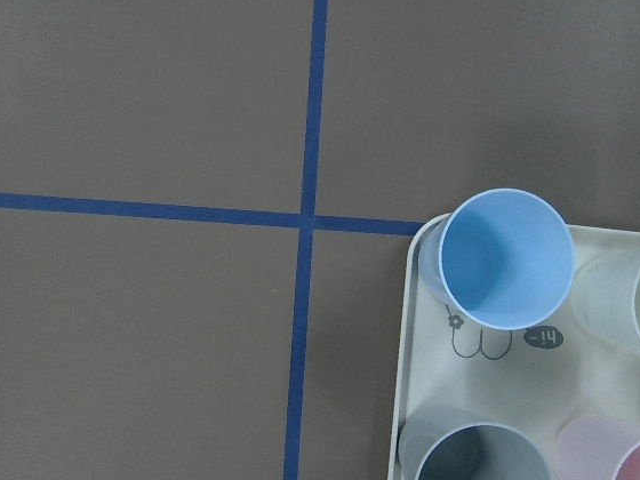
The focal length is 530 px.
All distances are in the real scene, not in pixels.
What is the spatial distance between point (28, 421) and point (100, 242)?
0.126 meters

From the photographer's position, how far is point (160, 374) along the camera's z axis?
35.2cm

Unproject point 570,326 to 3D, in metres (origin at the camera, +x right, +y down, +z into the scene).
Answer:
(0.175, 0.060, 0.374)

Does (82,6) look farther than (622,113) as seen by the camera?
No

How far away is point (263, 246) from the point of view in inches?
14.31

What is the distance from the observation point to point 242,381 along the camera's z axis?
1.169 ft

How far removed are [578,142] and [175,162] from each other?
28.6 centimetres

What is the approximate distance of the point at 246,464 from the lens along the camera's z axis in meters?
0.353

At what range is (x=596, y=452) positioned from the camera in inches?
12.89

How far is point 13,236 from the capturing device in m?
0.350

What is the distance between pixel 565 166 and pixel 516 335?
126mm

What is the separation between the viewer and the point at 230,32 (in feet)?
1.220

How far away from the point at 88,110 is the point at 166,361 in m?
0.179

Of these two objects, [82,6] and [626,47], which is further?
[626,47]

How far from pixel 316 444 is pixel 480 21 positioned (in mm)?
320

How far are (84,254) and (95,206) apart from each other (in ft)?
0.109

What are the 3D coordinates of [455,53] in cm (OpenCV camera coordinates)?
(9.7, -13.4, 38.4)

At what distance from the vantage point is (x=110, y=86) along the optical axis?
36.3 cm

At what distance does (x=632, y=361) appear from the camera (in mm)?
375

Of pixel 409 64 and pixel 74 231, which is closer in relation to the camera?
pixel 74 231

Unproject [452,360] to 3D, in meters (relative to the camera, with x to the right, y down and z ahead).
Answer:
(0.090, 0.083, 0.366)
